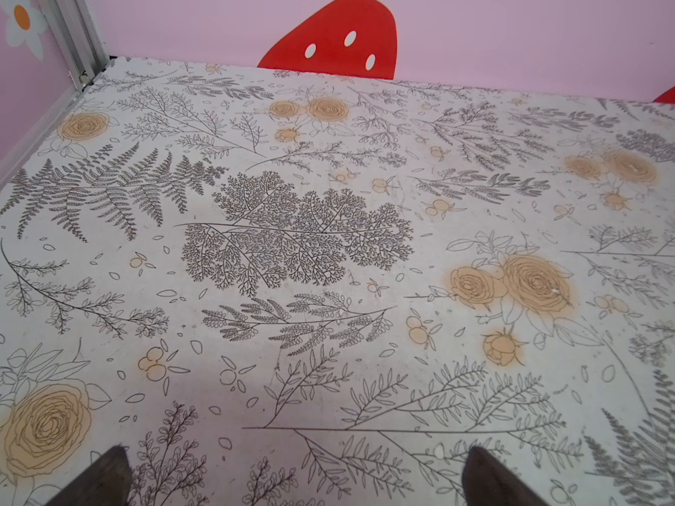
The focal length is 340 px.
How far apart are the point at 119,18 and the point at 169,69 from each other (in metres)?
0.063

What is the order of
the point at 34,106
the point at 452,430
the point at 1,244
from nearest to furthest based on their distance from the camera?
the point at 452,430, the point at 1,244, the point at 34,106

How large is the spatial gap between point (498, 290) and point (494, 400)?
67mm

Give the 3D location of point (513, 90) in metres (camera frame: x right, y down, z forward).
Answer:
(0.183, -0.159, 0.389)

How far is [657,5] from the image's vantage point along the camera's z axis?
34.6 cm

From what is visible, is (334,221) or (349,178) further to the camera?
(349,178)

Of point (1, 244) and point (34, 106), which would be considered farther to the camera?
point (34, 106)

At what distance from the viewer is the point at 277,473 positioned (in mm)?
142

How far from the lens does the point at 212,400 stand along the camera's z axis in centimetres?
15.6

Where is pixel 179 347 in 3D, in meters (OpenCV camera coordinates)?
(-0.084, 0.047, 0.170)

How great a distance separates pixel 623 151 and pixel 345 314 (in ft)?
0.969

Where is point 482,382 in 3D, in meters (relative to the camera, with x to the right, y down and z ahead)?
(0.073, 0.063, 0.180)

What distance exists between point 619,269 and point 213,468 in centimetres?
26.6

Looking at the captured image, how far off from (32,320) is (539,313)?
287 millimetres

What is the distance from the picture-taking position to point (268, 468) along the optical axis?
14.3 centimetres

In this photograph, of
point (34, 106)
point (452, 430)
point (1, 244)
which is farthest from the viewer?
point (34, 106)

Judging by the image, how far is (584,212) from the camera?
0.270m

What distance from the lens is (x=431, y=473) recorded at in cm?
15.1

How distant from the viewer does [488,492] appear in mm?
86

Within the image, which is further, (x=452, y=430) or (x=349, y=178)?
(x=349, y=178)

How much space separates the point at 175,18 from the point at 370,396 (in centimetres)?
37.7

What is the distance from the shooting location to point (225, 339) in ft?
0.576

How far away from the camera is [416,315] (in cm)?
20.0
